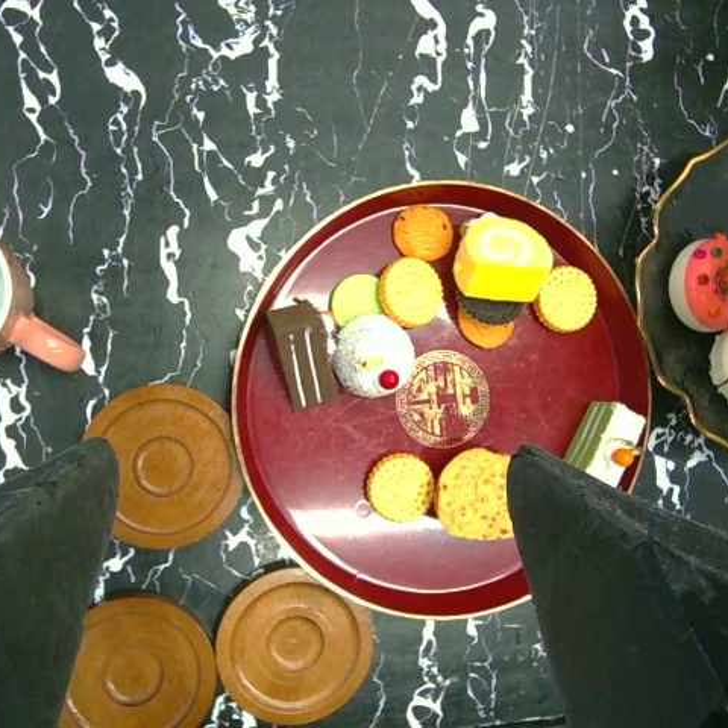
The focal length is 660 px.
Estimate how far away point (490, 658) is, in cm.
48.4
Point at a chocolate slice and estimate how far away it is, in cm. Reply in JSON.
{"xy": [298, 332], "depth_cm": 41.1}
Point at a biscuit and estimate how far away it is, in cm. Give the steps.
Pixel: (401, 478)
Edge pixels: (366, 488), (434, 488)
Apparent size = 434 − 366 = 68 px
Physical size ≈ 4.8 cm
Depth = focal length × physical size / apparent size = 660 × 4.8 / 68 = 46.6 cm
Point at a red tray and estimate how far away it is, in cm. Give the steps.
Pixel: (428, 575)
Edge pixels: (310, 569), (548, 212)
Apparent size = √((548 − 310)² + (569 − 212)²) = 429 px
Physical size ≈ 29.9 cm
Depth = focal length × physical size / apparent size = 660 × 29.9 / 429 = 46.0 cm
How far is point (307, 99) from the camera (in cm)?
45.8
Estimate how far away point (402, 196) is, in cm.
45.0
